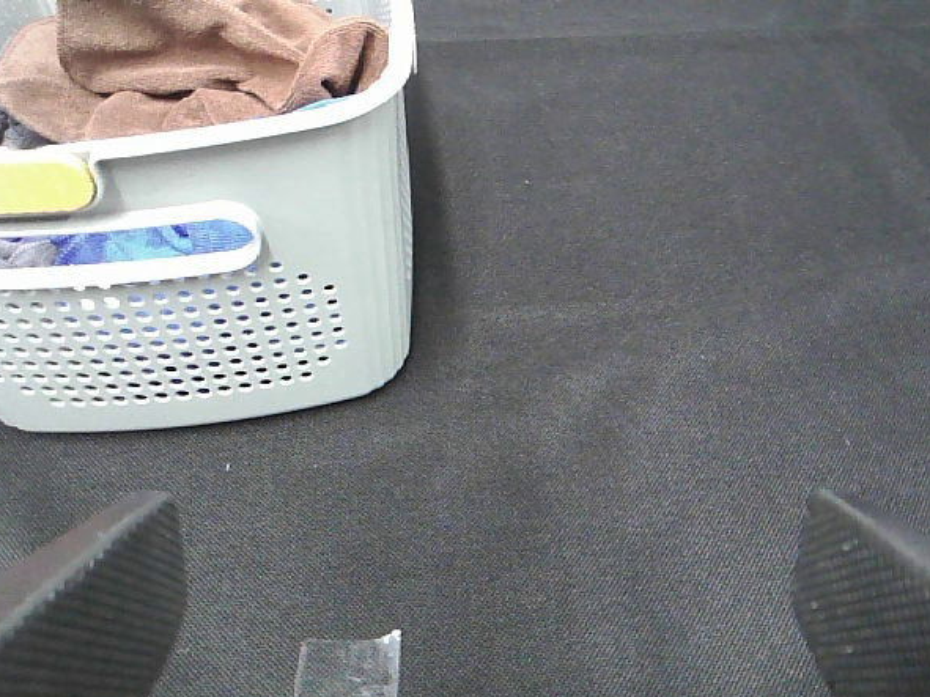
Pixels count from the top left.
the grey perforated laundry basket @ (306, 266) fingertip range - 252 millimeters
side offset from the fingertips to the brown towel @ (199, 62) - 167 millimeters to the left
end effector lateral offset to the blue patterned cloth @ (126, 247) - 153 millimeters to the left
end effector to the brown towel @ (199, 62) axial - 389 millimeters
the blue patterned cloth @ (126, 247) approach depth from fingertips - 228 millimeters
